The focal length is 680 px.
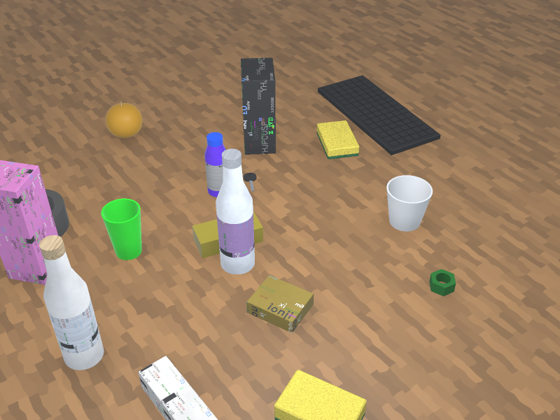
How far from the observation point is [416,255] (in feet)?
3.957

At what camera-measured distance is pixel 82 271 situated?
1177 mm

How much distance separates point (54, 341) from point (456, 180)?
815 millimetres

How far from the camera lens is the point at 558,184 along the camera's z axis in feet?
4.471

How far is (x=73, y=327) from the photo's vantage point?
3.144 ft

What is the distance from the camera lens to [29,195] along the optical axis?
1.062 metres

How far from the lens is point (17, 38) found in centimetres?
187.1

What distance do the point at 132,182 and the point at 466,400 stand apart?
0.762 m

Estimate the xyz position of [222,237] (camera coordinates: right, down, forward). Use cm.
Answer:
(-9.4, 4.6, 112.7)

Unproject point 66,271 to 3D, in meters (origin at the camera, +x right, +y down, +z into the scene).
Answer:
(-0.287, 0.083, 0.916)

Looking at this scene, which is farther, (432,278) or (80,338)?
(432,278)

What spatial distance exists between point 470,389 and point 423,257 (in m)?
0.278

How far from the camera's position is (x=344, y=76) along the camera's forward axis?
1.701 m

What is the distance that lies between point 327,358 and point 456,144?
0.648 m

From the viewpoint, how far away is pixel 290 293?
43.32 inches

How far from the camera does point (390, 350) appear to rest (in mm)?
1046

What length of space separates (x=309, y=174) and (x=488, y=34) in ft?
2.699

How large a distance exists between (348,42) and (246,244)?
909mm

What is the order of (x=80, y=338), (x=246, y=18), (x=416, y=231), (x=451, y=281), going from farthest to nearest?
(x=246, y=18), (x=416, y=231), (x=451, y=281), (x=80, y=338)

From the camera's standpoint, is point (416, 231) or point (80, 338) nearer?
point (80, 338)

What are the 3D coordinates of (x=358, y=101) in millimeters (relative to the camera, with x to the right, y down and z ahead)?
(181, -251, 1581)

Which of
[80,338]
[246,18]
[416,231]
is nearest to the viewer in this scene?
[80,338]

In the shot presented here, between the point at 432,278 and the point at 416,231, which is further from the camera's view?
the point at 416,231
